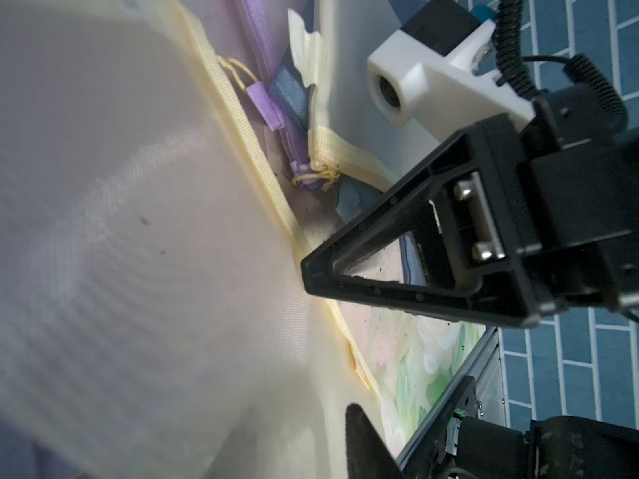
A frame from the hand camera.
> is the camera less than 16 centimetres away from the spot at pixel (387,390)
Nope.
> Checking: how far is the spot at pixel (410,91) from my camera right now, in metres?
Approximately 0.129 metres.
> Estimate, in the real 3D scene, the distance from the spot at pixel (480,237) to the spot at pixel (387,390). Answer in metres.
Approximately 0.169 metres.
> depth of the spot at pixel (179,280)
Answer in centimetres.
Approximately 10.3 centimetres.
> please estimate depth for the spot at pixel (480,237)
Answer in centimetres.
Approximately 9.2 centimetres.
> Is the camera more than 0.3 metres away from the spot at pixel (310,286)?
Nope.
